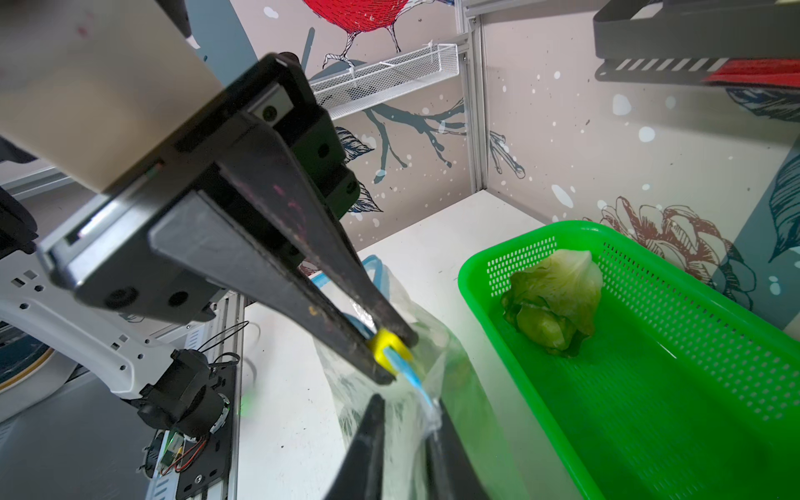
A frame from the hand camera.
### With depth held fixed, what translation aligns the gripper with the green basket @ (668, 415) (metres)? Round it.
Jog 0.32 metres to the right and 0.23 metres down.

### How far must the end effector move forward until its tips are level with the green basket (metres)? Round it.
Looks like 0.16 metres.

